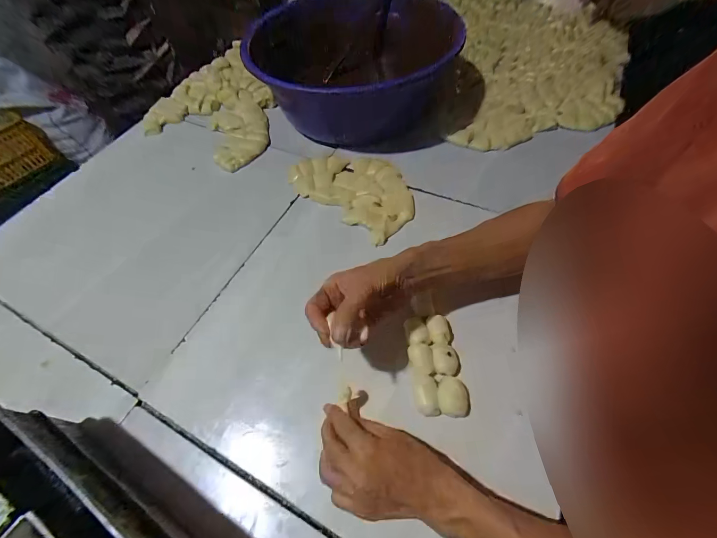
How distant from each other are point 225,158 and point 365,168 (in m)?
0.28

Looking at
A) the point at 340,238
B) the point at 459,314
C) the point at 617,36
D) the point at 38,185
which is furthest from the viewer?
the point at 38,185

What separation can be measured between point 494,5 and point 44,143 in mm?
2305

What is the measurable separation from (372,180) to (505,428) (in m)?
0.44

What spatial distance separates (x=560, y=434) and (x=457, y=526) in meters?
0.18

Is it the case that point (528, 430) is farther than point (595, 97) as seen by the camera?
No

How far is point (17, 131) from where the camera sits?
5.472 ft

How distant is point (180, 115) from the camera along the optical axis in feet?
2.44

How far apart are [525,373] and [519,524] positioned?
179mm

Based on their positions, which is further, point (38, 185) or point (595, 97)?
point (38, 185)

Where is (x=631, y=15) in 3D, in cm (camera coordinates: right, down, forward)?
(73.8, -68.5, 85.7)

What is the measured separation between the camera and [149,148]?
0.73 m

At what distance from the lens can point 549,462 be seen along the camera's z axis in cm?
36.2

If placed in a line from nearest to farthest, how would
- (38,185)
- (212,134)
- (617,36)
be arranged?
(212,134) → (617,36) → (38,185)

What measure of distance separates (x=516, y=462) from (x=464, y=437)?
6.1cm

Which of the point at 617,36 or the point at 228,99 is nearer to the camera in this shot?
the point at 228,99

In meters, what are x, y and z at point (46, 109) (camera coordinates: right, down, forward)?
(-1.609, -0.824, 1.635)

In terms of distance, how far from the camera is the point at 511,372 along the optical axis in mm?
415

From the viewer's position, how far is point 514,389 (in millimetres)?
408

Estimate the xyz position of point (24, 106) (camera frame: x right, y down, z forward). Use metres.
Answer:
(-1.719, -0.835, 1.629)

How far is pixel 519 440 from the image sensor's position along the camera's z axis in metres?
0.38

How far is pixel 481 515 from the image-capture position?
276 millimetres

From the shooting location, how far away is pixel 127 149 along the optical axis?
2.371ft
